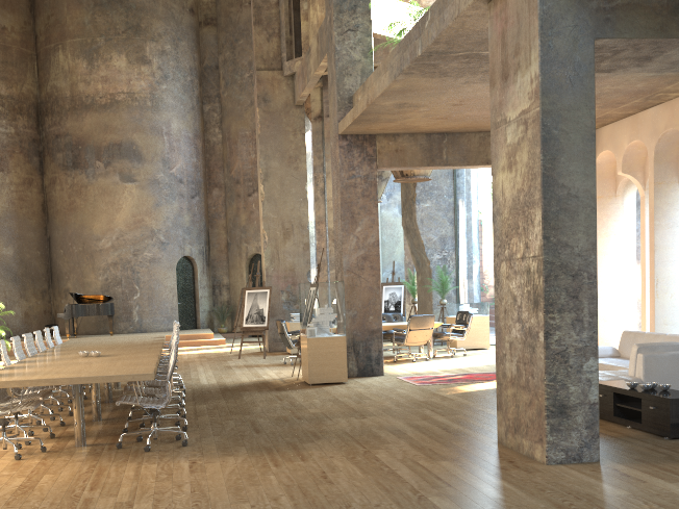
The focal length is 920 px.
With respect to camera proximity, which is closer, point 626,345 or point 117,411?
point 117,411

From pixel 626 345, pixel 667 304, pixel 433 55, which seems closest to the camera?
pixel 433 55

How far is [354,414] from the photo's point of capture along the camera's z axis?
406 inches

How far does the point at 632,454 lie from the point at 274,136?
50.4ft

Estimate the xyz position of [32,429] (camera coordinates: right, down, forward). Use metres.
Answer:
(-3.46, 1.96, 10.06)

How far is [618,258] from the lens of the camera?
613 inches

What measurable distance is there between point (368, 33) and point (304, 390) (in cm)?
579

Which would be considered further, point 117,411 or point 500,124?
point 117,411

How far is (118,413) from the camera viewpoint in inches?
440

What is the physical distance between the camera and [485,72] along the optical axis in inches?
431

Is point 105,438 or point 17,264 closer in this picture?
point 105,438

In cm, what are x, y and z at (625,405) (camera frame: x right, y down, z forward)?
(277, 147, 887)

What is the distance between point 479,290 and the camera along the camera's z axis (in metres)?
32.8

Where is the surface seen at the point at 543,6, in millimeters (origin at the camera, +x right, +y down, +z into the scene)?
(1524, -1839, 7233)

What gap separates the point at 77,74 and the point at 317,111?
8.69 metres

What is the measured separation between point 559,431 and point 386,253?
23.5m

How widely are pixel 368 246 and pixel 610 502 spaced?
9.21 metres

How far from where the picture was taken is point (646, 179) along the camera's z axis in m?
14.6

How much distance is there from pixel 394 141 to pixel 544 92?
777 centimetres

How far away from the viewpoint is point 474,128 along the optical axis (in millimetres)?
14796

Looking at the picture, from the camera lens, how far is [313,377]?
44.7 feet

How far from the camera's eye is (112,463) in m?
7.78

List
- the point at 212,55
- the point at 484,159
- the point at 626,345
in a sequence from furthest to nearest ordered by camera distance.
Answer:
1. the point at 212,55
2. the point at 484,159
3. the point at 626,345
